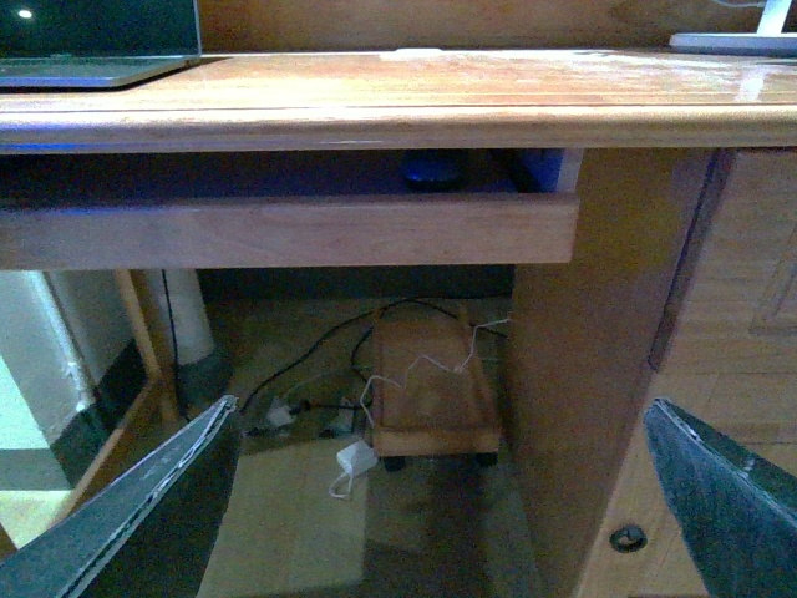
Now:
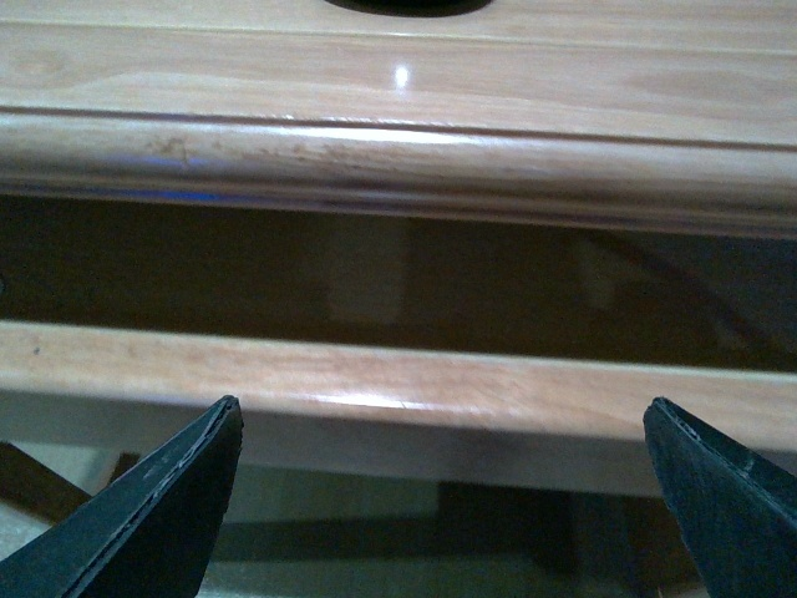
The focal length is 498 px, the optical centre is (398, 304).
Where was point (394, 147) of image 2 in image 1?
[202, 118]
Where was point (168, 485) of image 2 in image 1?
on the gripper
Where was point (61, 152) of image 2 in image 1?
[70, 127]
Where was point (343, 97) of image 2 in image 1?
[188, 109]
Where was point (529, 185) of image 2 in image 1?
[254, 128]
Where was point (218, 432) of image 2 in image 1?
on the gripper
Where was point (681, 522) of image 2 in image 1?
on the gripper
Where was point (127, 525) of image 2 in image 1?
on the gripper
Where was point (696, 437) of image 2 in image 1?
on the gripper
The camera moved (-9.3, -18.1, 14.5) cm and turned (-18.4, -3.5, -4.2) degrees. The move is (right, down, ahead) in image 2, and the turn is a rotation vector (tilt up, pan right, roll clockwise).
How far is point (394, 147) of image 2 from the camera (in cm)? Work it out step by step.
Match in image 1: (202, 118)
Lens distortion: small
Corrected for the turn = (202, 118) rotated by (18.4, 3.5, 4.2) degrees = (224, -106)
Shift in y = -106 - 147 = -253 px
Pixels from centre = -106 - 304 = -410 px
Depth = (focal length * move down - pixels from centre * move ahead) / shift = (498 * (-18.1) - (-410) * 14.5) / (-253) = (-9013.8 - (-5945)) / (-253) = -3068.8 / (-253) = 12.1 cm
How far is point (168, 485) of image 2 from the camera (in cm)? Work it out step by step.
Match in image 1: it moves with the camera, so can't triangulate
Depth ~ 7.4 cm
